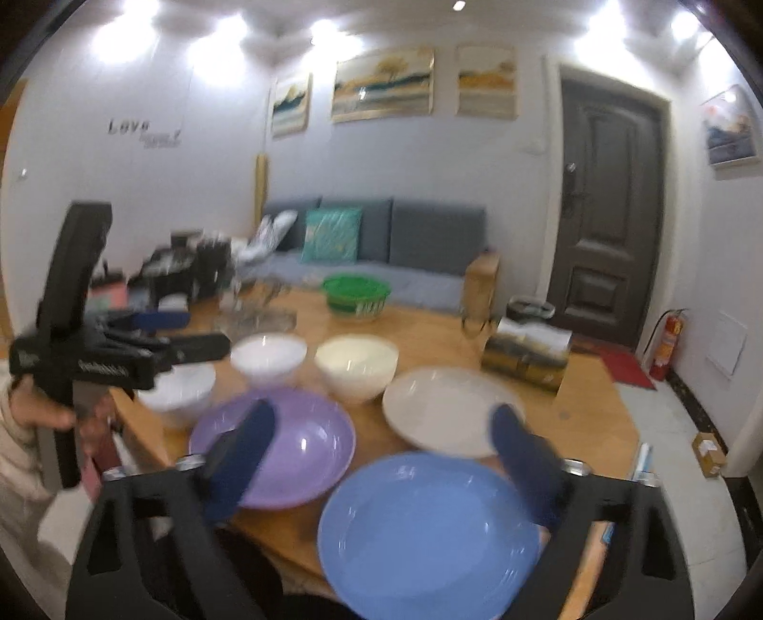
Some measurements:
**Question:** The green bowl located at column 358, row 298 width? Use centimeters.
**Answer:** Approx. 14.7 centimeters

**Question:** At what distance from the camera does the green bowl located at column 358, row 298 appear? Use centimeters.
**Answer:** Approx. 68.4 centimeters

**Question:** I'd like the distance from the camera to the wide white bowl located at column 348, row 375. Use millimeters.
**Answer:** Approx. 382 millimeters

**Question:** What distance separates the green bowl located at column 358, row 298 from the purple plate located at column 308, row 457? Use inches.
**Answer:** Approx. 17.0 inches

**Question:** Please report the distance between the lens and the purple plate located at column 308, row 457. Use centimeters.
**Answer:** Approx. 31.1 centimeters

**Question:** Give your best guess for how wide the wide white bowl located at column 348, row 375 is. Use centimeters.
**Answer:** Approx. 10.8 centimeters

